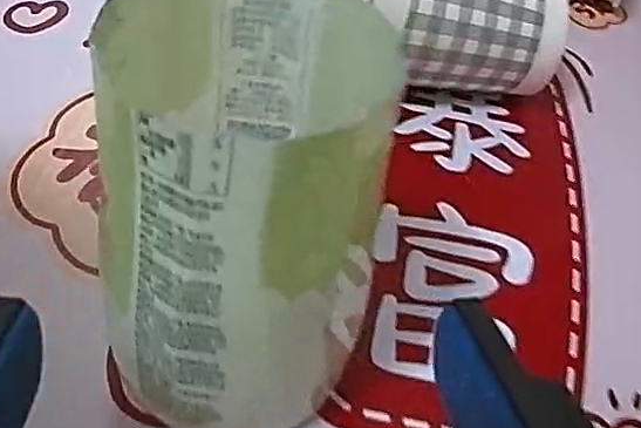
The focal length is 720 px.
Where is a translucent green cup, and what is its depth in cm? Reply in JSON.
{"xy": [247, 205], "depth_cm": 11.7}
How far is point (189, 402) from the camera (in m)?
0.157
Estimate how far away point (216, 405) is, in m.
0.157
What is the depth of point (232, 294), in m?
0.131
